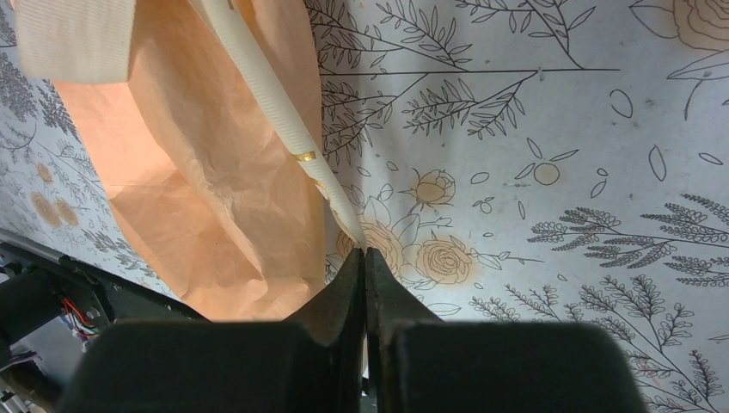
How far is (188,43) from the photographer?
0.373 feet

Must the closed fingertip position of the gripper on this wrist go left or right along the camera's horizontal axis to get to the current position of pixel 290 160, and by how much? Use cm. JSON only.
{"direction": "left", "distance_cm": 2.5}

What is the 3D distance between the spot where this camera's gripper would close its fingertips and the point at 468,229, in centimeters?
5.2

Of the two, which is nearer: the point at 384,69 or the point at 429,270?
the point at 384,69

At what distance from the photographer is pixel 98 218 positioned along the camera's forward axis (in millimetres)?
322

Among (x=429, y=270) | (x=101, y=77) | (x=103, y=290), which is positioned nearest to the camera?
(x=101, y=77)

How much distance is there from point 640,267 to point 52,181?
43.3 centimetres

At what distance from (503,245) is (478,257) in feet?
0.045

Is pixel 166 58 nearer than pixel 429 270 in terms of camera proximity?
Yes

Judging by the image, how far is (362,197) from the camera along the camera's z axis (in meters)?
0.188

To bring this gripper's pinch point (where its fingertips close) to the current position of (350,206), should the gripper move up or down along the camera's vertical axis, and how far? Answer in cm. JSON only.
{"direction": "up", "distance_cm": 2.0}

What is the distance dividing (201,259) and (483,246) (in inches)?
5.17

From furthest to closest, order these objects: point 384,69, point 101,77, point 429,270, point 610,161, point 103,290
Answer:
point 103,290, point 429,270, point 384,69, point 610,161, point 101,77

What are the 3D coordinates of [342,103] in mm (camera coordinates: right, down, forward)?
(-12, -48, 169)

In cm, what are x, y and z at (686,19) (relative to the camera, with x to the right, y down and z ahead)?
(9.3, -5.6, 10.7)

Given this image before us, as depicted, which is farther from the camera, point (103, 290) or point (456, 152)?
point (103, 290)

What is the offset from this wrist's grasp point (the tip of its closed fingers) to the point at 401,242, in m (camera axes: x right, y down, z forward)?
(0.018, -0.002, 0.041)

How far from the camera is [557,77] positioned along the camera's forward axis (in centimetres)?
12.8

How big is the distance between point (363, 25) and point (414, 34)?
2.2 centimetres

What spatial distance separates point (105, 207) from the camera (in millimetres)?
307

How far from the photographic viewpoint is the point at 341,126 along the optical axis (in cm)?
17.4

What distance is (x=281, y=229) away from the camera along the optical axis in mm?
134

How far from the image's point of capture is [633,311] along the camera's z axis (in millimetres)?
153

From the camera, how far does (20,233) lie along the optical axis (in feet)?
1.393

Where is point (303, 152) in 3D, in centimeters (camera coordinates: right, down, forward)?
(-2.1, -1.9, 12.2)

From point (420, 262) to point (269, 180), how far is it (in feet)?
0.313

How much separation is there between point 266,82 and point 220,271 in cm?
9.2
